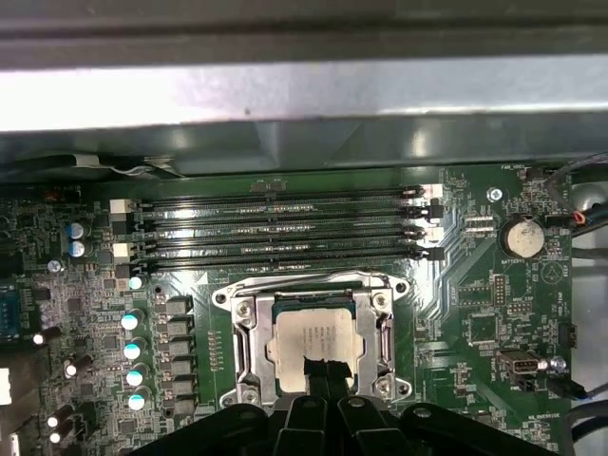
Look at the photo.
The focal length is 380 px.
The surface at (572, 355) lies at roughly 0.225 m from the camera.
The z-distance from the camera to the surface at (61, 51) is 0.043 m.
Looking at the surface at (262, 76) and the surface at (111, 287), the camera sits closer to the surface at (262, 76).
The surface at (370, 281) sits 0.199 m from the camera.
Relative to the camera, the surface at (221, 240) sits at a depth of 0.195 m.
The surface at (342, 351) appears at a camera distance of 0.196 m.
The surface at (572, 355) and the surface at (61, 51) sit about 0.281 m from each other.
